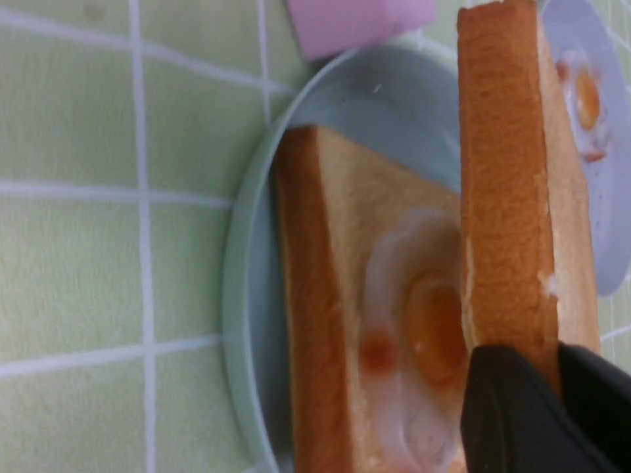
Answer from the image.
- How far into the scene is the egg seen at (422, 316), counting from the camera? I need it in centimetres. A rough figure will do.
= 18
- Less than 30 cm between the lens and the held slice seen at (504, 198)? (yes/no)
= yes
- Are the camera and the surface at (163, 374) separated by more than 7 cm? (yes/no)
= yes
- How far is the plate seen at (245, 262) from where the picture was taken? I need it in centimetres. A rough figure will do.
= 16
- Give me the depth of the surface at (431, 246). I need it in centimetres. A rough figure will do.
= 20
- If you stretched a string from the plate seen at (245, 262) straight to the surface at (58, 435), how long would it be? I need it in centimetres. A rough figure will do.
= 6
